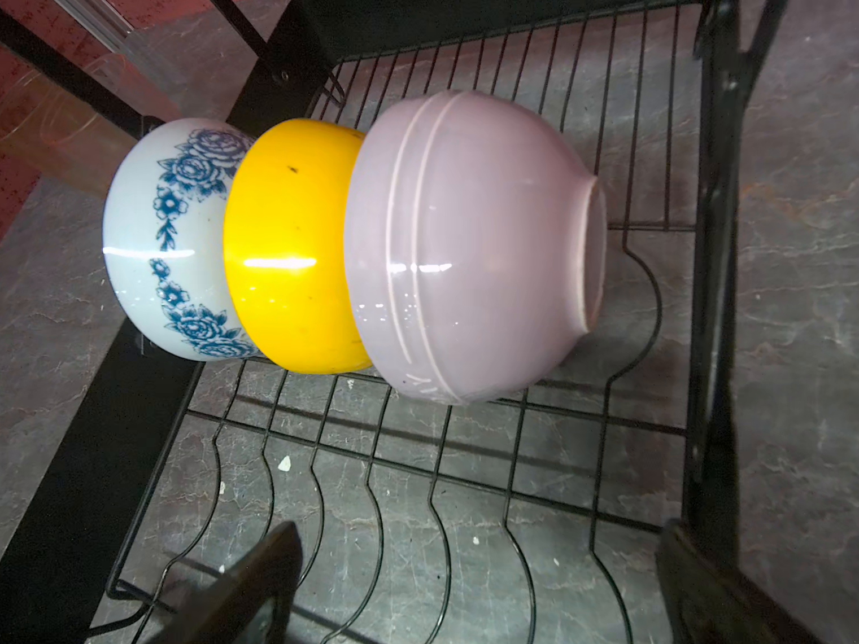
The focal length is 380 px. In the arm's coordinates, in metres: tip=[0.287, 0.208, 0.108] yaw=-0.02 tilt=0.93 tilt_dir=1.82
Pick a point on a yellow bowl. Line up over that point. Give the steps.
Yellow bowl: at (290, 246)
Going straight down, the gripper lands at: (538, 527)
Gap right in the picture ≈ -0.061 m
Gap up in the picture ≈ 0.088 m
Picture right, in the arm's axes = (cos(yaw), sin(yaw)) = (cos(-0.02), sin(-0.02)) = (1.000, -0.020)
Picture up, in the arm's axes = (-sin(yaw), cos(yaw)) = (0.020, 1.000)
Move = gap right × picture right + gap up × picture up = -0.061 × (1.000, -0.020) + 0.088 × (0.020, 1.000) = (-0.059, 0.089) m
Target = tip + move = (0.287, 0.208) + (-0.059, 0.089) = (0.228, 0.297) m
Length of the move = √((-0.059)² + 0.089²) = 0.107 m
Lined up to begin with (within 0.02 m)? 0.107 ≥ 0.02, so no
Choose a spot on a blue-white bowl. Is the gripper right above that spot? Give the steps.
Blue-white bowl: at (168, 246)
Going straight down, the gripper lands at: (538, 527)
Gap right in the picture ≈ -0.121 m
Gap up in the picture ≈ 0.100 m
Picture right, in the arm's axes = (cos(yaw), sin(yaw)) = (cos(-0.02), sin(-0.02)) = (1.000, -0.020)
Picture up, in the arm's axes = (-sin(yaw), cos(yaw)) = (0.020, 1.000)
Move = gap right × picture right + gap up × picture up = -0.121 × (1.000, -0.020) + 0.100 × (0.020, 1.000) = (-0.119, 0.102) m
Target = tip + move = (0.287, 0.208) + (-0.119, 0.102) = (0.168, 0.310) m
Length of the move = √((-0.119)² + 0.102²) = 0.157 m
Lined up (within 0.02 m)? 0.157 ≥ 0.02, so no
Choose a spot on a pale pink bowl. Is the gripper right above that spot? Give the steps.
Pale pink bowl: at (467, 246)
Going straight down, the gripper lands at: (538, 527)
Gap right in the picture ≈ 0.007 m, ignoring height (the point only appears left of the landing spot because of the viewpoint)
Gap up in the picture ≈ 0.070 m
Picture right, in the arm's axes = (cos(yaw), sin(yaw)) = (cos(-0.02), sin(-0.02)) = (1.000, -0.020)
Picture up, in the arm's axes = (-sin(yaw), cos(yaw)) = (0.020, 1.000)
Move = gap right × picture right + gap up × picture up = 0.007 × (1.000, -0.020) + 0.070 × (0.020, 1.000) = (0.008, 0.070) m
Target = tip + move = (0.287, 0.208) + (0.008, 0.070) = (0.295, 0.278) m
Length of the move = √(0.008² + 0.070²) = 0.070 m
Lined up (within 0.02 m)? 0.070 ≥ 0.02, so no
